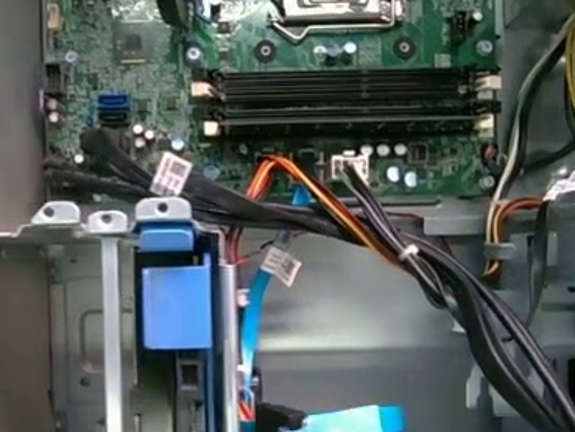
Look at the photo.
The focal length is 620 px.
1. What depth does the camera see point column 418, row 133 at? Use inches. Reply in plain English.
Point column 418, row 133 has a depth from the camera of 13.5 in.
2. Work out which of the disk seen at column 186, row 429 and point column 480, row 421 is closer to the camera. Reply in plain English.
In the comparison between the disk seen at column 186, row 429 and point column 480, row 421, the closer to the camera is the disk seen at column 186, row 429.
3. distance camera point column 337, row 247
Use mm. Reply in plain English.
Relative to the camera, point column 337, row 247 sits at a depth of 356 mm.
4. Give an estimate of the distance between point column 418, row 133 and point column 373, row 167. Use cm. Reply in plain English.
Point column 418, row 133 and point column 373, row 167 sit about 3.0 cm from each other.
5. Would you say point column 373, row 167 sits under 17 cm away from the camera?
No
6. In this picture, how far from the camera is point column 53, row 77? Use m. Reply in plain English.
Point column 53, row 77 lies at roughly 0.321 m from the camera.
